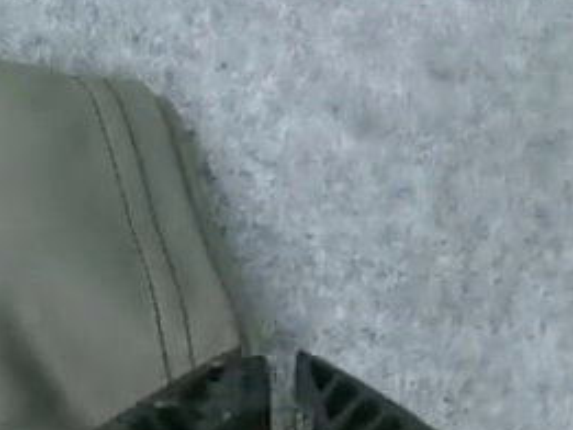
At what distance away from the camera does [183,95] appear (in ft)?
0.916

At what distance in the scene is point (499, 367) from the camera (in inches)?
11.61

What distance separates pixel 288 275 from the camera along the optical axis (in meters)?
0.282

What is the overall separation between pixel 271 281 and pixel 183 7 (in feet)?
0.264

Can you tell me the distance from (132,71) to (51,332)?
0.076m

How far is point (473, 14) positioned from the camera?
11.91 inches

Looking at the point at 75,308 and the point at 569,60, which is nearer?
the point at 75,308

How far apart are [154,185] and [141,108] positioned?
0.021 meters

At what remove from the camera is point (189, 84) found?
0.280 metres

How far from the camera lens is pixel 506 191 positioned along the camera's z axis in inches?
11.82

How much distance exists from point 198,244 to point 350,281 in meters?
0.050

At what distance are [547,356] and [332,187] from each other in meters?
0.084

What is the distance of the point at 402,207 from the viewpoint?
0.957 feet

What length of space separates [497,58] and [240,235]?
0.097 metres

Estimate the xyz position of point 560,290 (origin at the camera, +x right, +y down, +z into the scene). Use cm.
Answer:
(8.4, 2.3, 30.2)

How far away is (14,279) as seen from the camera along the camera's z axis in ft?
0.805

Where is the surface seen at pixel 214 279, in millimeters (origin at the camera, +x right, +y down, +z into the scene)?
(-19, 17, 259)

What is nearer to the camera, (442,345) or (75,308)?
(75,308)

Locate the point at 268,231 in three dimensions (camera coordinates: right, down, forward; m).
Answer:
(-0.005, 0.005, 0.282)

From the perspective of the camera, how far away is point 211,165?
279 millimetres
